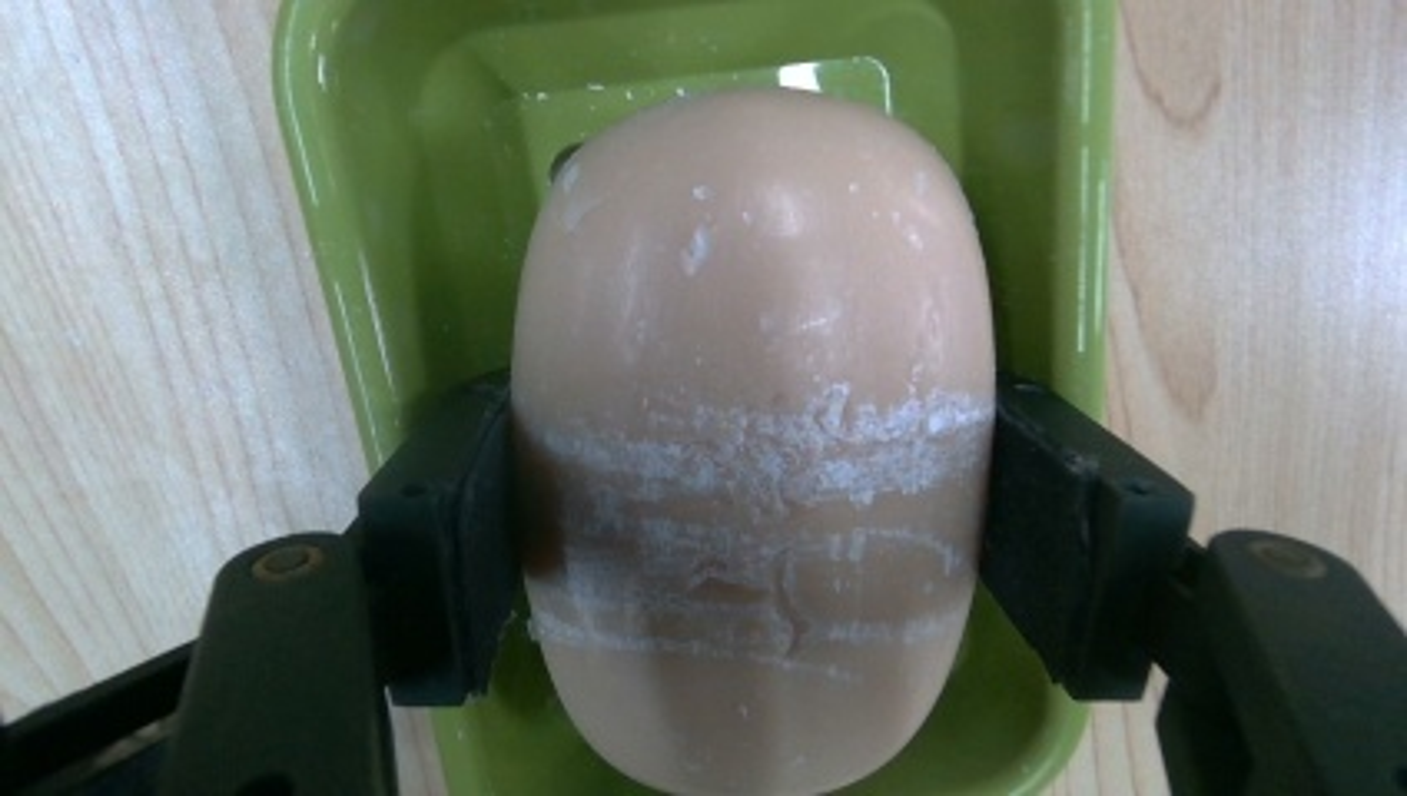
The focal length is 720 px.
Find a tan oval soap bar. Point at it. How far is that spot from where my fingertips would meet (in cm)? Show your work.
Where the fingertips would meet: pixel (759, 439), depth: about 11.2 cm
Tan oval soap bar: pixel (754, 343), depth: about 6.6 cm
Forward = object depth - fingertip depth = 6.6 - 11.2 = -4.6 cm
Right of the fingertips: about -0.4 cm
Down from the fingertips: about -1.2 cm
Distance = sqrt(forward^2 + right^2 + down^2) = sqrt((-4.6)^2 + (-0.4)^2 + (-1.2)^2) = 4.8 cm
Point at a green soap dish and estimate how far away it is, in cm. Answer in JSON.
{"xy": [443, 91], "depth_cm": 9.2}
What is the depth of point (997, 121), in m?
0.086
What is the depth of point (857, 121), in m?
0.070
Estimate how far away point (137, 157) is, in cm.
10.8
